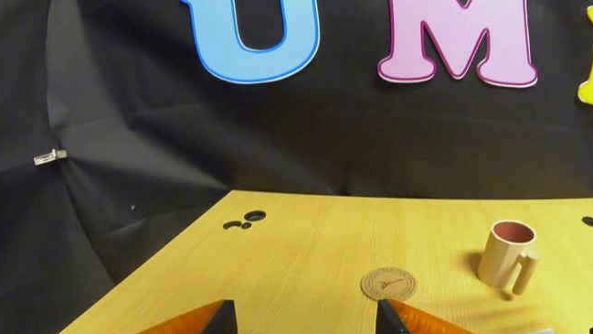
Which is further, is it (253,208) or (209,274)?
(253,208)

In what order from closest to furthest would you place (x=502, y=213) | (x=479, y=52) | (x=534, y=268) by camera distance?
(x=534, y=268)
(x=479, y=52)
(x=502, y=213)

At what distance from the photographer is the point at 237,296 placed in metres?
0.405

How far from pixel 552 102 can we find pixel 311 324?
69.9 cm

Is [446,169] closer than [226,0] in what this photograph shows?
No

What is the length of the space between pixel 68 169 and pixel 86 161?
0.064 meters

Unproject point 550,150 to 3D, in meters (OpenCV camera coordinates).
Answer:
(0.593, -0.050, 0.495)

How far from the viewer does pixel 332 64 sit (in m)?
0.560

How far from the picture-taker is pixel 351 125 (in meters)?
0.619

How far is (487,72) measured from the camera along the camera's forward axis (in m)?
0.482

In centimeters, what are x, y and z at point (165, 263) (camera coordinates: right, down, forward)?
(-25.0, 20.4, 49.0)

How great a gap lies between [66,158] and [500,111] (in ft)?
3.504

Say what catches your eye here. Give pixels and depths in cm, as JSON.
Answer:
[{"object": "worktop", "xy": [292, 269], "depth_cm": 46.6}]

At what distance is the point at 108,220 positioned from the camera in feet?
2.218

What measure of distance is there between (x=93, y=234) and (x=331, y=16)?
84.5 cm

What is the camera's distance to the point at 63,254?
54.6 cm

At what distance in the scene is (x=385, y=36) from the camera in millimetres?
506

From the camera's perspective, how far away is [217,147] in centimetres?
71.3
